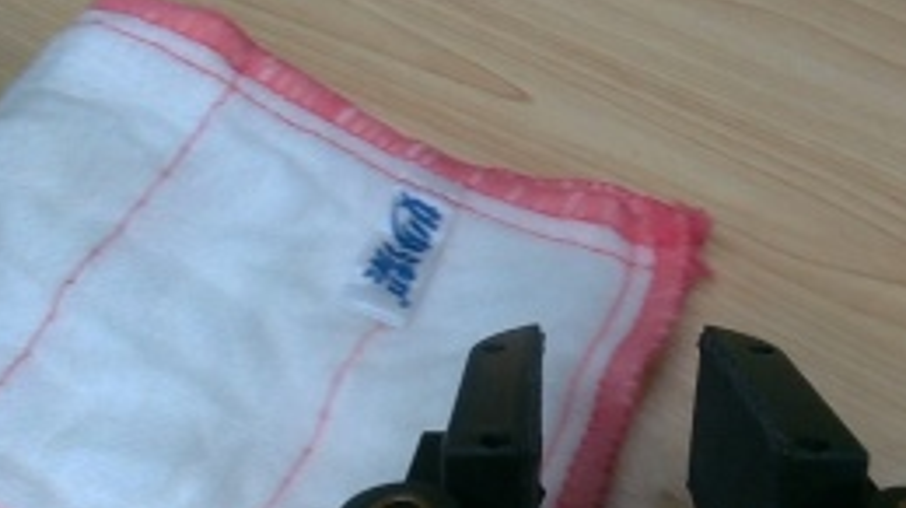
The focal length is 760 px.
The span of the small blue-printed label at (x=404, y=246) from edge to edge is 0.012 m.
